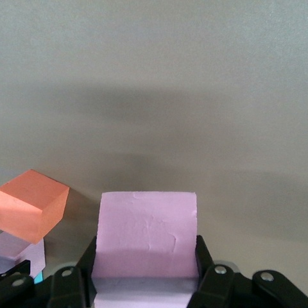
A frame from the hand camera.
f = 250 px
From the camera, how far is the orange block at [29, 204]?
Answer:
11 inches
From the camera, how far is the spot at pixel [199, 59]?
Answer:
10 inches
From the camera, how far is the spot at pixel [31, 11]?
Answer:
11 inches
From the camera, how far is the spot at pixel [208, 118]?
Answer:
10 inches
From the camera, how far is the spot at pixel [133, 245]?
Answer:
5 inches
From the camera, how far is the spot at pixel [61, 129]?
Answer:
12 inches
